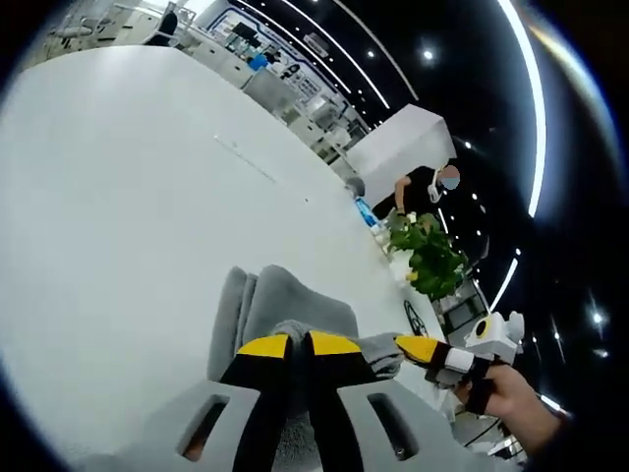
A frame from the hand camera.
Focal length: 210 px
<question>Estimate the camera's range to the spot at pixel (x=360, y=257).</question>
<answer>507 mm</answer>
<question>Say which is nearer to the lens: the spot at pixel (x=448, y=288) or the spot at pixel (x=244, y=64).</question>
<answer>The spot at pixel (x=448, y=288)</answer>
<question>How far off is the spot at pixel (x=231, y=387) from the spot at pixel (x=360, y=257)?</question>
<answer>478 mm</answer>
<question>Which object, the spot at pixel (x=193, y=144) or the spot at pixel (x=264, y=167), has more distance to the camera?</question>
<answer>The spot at pixel (x=264, y=167)</answer>
